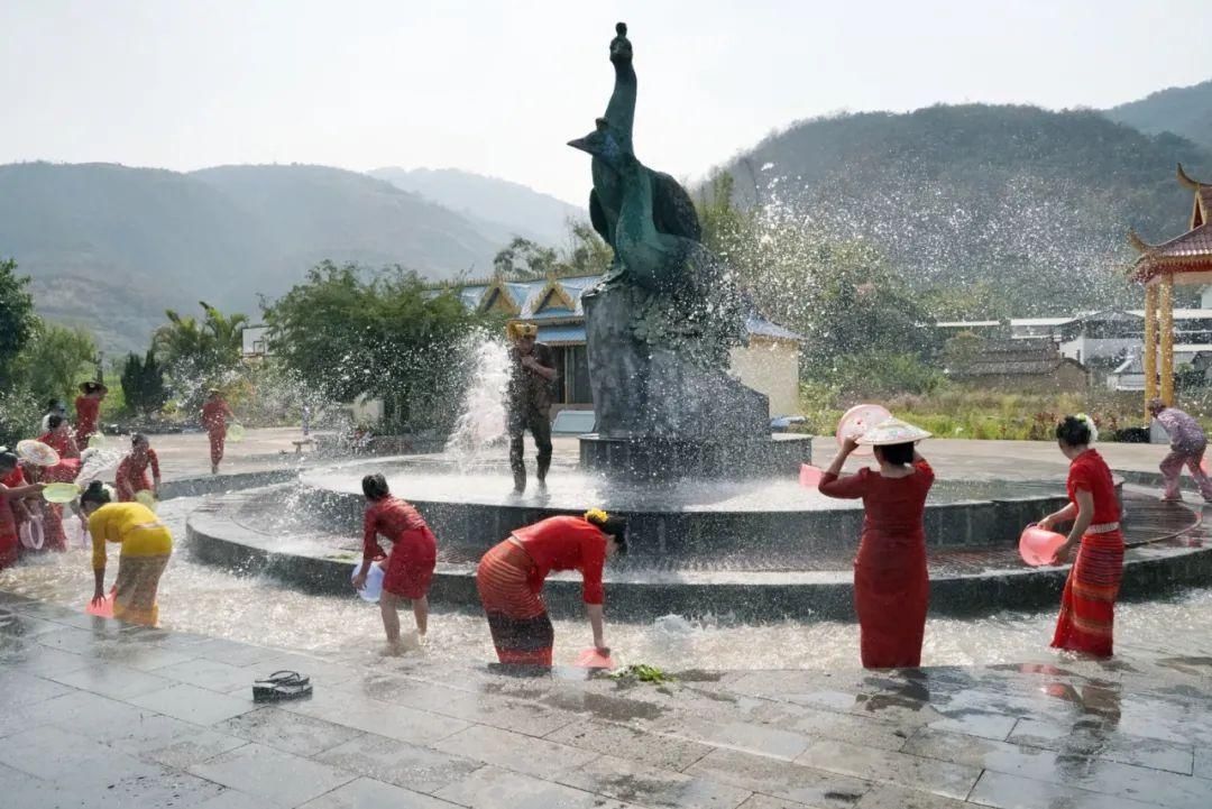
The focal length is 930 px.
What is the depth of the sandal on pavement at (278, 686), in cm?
384.6
